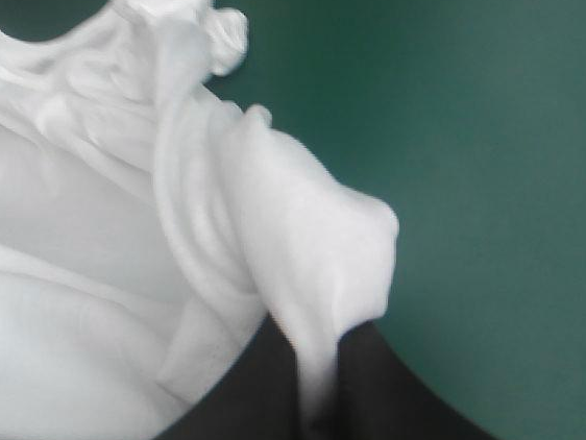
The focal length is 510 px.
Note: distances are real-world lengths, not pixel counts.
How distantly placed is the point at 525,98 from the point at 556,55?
0.04 m

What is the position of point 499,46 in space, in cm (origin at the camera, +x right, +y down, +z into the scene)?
(15.3, -12.8, 37.4)

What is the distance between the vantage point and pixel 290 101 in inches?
15.84

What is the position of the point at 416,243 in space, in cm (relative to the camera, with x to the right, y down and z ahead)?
(8.9, 1.7, 36.8)

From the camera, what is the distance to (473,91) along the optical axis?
37.5cm

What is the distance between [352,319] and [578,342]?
0.30 metres

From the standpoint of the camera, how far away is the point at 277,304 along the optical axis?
4.17 inches

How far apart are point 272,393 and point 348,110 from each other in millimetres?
335

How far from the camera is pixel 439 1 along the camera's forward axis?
38.7cm

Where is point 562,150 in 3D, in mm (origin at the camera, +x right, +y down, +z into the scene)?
(189, -49, 357)

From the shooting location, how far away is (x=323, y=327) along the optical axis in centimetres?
9.7

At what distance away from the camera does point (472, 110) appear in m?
0.37

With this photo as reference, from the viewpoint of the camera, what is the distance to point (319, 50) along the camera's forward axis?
0.40 metres

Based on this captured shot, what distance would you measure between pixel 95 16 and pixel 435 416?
456mm

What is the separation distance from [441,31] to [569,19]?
90 millimetres

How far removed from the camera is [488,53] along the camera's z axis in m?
0.38

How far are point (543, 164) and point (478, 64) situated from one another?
8.8cm

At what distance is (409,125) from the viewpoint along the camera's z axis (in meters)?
0.38

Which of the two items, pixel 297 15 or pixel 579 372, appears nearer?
pixel 579 372
